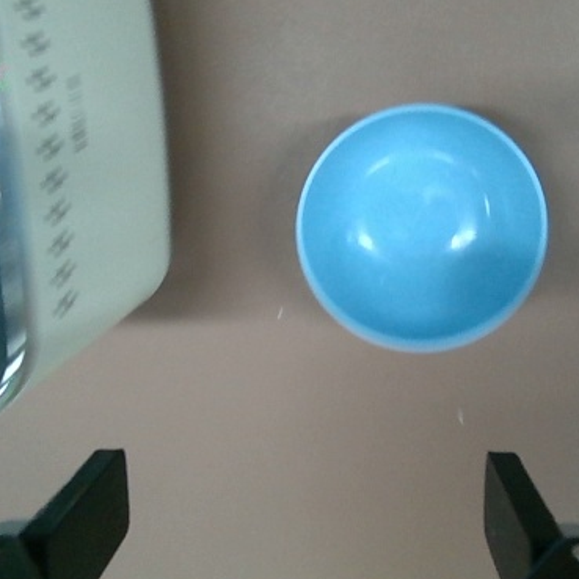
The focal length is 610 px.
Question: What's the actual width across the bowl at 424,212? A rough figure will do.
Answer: 14 centimeters

